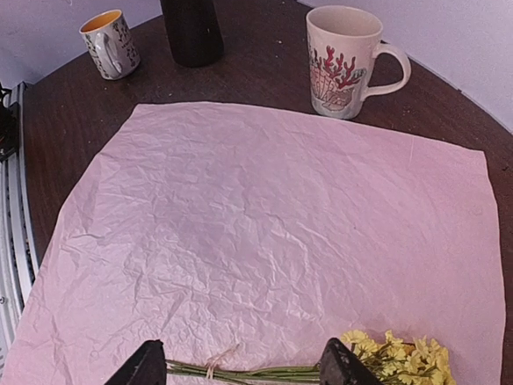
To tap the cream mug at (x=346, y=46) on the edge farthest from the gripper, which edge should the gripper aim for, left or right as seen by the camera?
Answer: right
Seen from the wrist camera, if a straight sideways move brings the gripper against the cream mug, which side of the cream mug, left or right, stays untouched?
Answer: right
